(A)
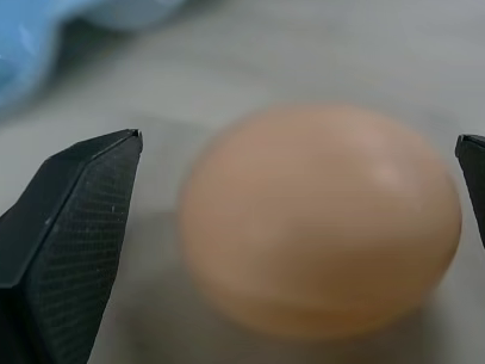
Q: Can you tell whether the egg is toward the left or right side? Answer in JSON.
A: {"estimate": "right"}
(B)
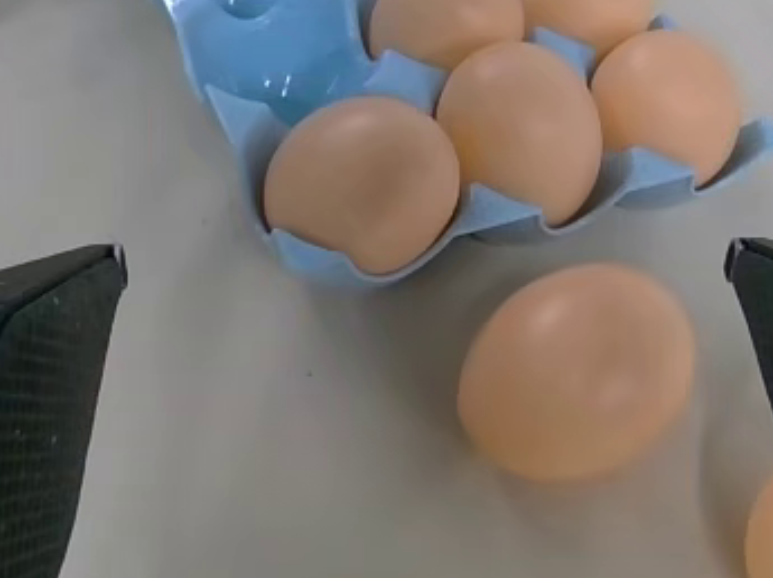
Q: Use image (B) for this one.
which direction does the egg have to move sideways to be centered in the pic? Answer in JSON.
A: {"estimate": "left"}
